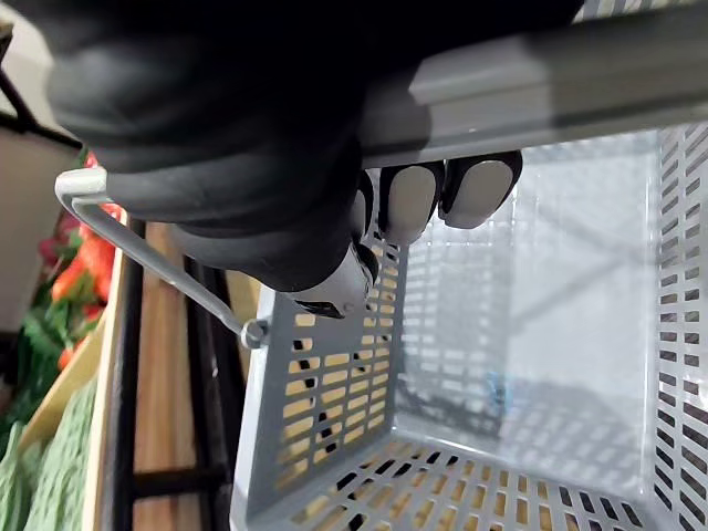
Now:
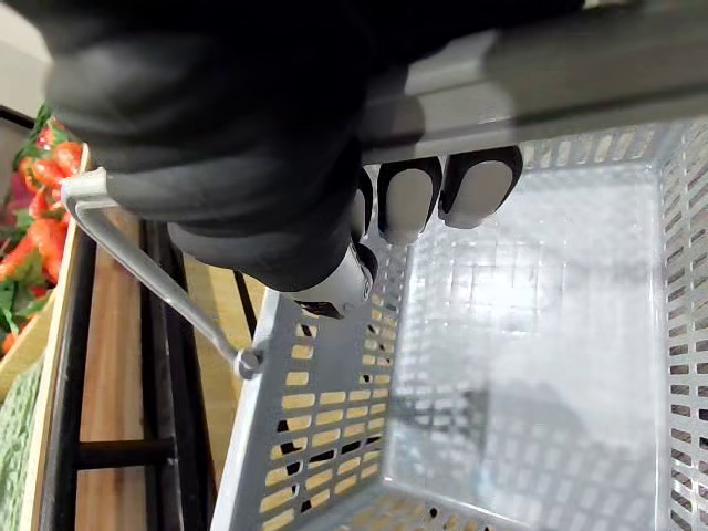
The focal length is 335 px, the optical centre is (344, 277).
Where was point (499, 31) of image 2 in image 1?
on the gripper
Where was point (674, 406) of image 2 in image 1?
out of view
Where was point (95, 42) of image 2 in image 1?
on the gripper
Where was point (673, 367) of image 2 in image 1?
out of view
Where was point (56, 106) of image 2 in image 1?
on the gripper
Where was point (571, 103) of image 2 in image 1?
on the gripper
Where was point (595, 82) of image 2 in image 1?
on the gripper
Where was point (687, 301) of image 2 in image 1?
out of view
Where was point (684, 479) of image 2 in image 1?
out of view
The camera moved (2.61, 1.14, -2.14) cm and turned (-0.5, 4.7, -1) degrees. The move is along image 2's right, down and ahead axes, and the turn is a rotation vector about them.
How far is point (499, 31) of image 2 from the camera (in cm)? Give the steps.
In image 1: it moves with the camera, so can't triangulate
Estimated depth ~ 5.3 cm
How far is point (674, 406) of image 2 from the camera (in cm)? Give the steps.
In image 1: out of view, so can't triangulate
Estimated depth ~ 22.8 cm
